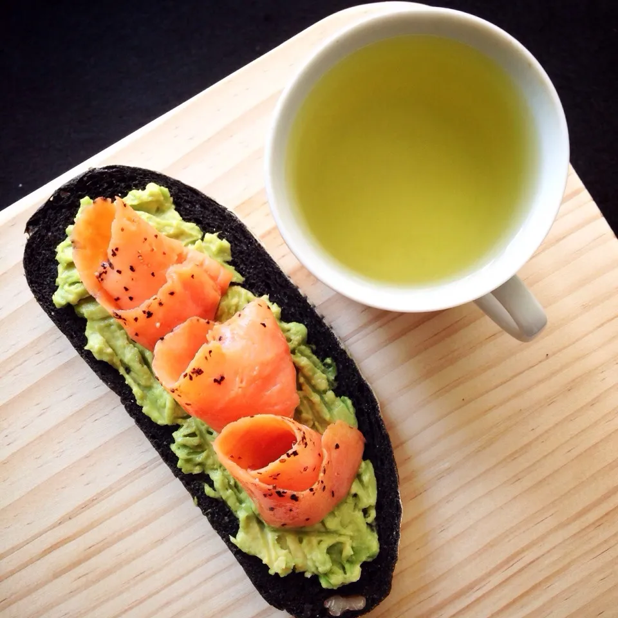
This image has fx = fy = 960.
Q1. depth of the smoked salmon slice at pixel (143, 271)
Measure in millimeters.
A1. 306 millimetres.

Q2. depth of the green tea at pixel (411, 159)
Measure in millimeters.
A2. 293 millimetres.

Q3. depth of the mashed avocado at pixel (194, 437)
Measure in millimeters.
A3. 311 millimetres.

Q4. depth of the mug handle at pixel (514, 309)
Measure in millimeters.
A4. 282 millimetres.

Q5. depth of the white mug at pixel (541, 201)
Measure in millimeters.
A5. 279 millimetres.

